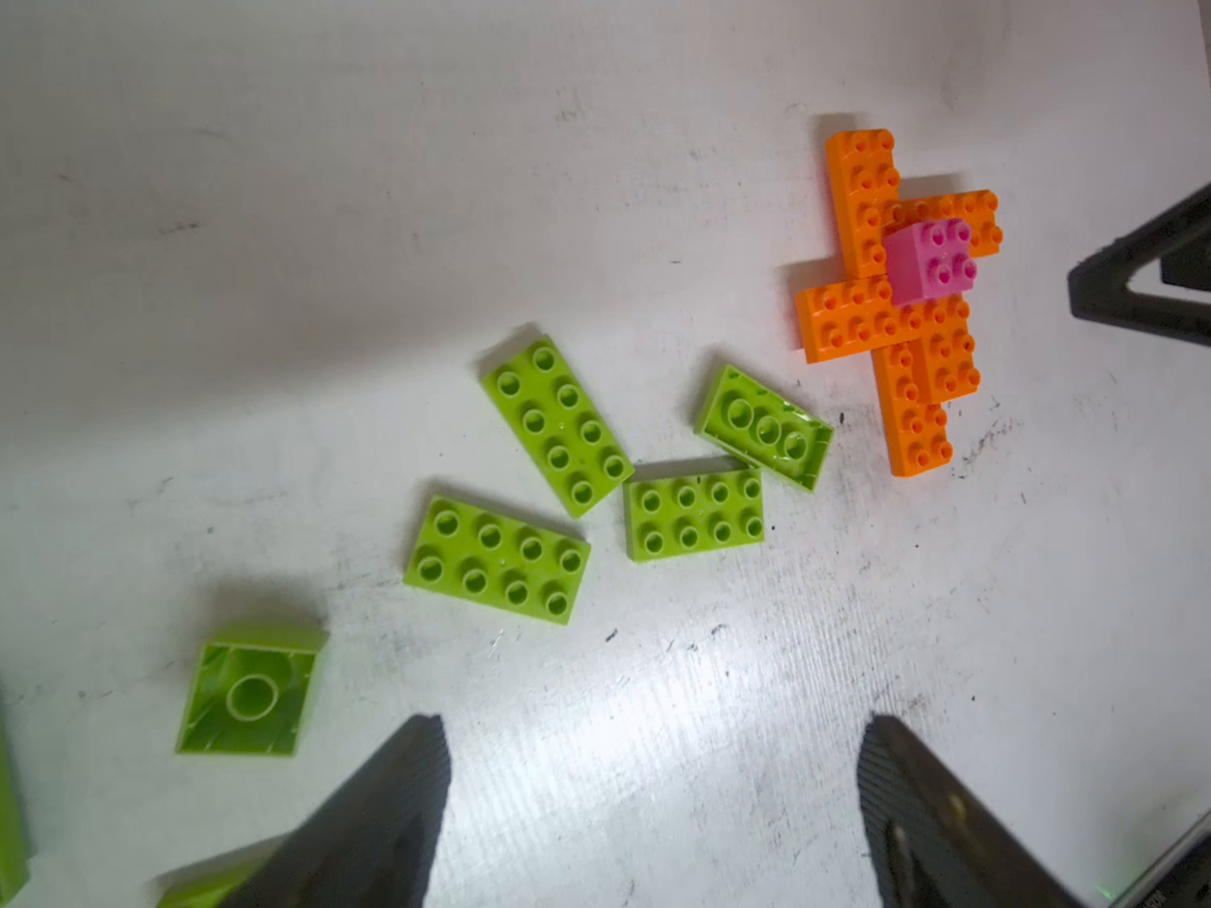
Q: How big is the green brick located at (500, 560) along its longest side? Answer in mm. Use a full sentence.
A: The span of the green brick located at (500, 560) along its longest direction is 62 mm.
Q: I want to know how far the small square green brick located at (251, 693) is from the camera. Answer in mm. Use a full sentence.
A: The camera is separated from the small square green brick located at (251, 693) by 167 mm.
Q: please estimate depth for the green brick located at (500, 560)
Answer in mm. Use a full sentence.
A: The z-distance from the camera to the green brick located at (500, 560) is 202 mm.
